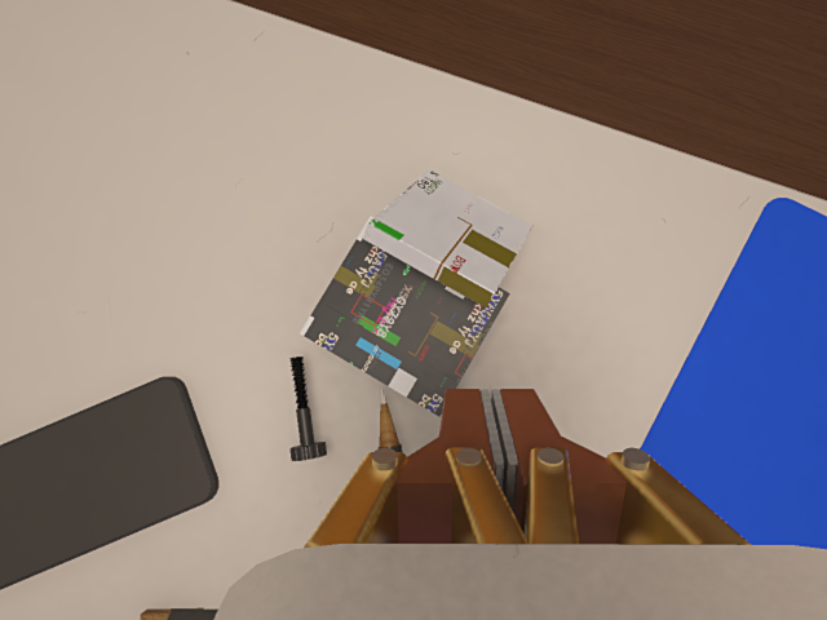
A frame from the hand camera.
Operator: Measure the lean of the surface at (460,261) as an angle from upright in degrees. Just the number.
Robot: 46
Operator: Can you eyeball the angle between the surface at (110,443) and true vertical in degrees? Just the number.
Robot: 90
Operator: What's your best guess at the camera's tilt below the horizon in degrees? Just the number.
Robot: 82
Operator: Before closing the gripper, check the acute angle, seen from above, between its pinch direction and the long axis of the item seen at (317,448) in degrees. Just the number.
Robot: 81
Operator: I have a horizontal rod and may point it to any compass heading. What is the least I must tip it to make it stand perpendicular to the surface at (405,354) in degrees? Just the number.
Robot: 90
